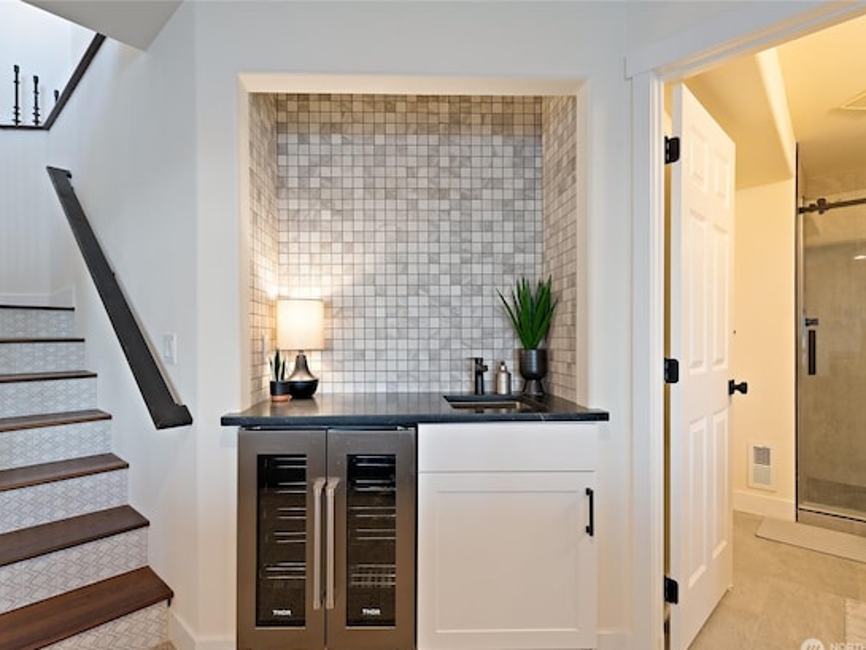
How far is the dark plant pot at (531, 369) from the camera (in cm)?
208.2
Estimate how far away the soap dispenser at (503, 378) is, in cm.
213.8
